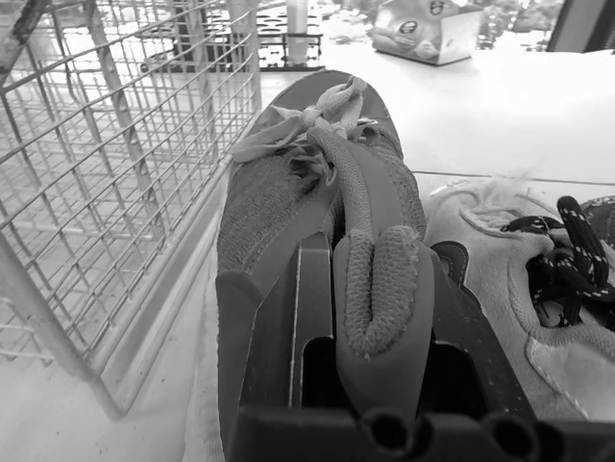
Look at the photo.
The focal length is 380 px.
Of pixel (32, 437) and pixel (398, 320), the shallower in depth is pixel (398, 320).
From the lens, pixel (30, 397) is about 6.4 inches away.
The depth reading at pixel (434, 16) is 21.5 inches.
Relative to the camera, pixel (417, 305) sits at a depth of 2.4 inches.
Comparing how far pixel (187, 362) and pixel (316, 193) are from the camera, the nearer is pixel (316, 193).
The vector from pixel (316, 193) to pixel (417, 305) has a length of 2.5 inches.
